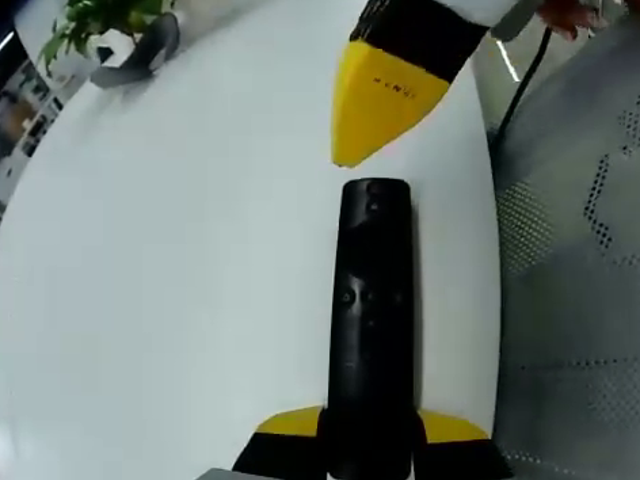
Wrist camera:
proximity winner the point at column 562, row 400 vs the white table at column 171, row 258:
the point at column 562, row 400
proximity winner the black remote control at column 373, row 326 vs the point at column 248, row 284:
the black remote control at column 373, row 326
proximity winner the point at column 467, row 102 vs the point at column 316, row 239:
the point at column 316, row 239
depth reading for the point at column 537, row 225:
126 mm
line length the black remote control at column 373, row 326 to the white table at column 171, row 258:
140 mm
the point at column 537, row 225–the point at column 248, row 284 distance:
165 mm
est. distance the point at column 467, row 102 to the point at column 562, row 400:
216 mm
